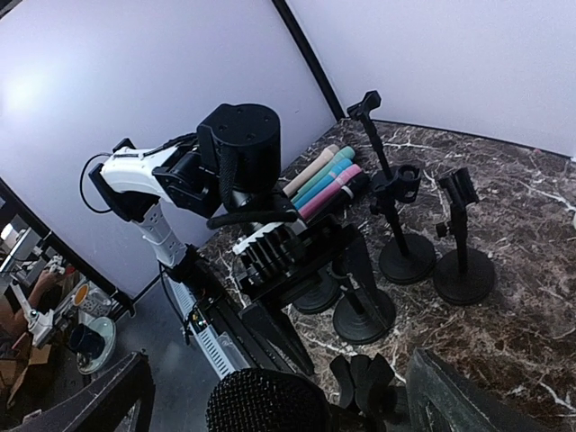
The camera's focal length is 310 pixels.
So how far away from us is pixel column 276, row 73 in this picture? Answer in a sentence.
The range from the camera to pixel column 276, row 73 is 96 centimetres.
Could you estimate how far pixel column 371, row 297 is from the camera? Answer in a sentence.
In camera coordinates, pixel column 371, row 297 has a depth of 23 centimetres.
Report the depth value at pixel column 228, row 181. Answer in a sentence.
In this image, the depth of pixel column 228, row 181 is roughly 26 centimetres.
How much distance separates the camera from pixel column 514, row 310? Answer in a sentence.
The range from the camera to pixel column 514, row 310 is 37 centimetres.
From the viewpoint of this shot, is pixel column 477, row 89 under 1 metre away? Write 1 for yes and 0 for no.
1
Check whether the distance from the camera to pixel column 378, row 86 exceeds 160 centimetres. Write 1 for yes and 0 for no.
0
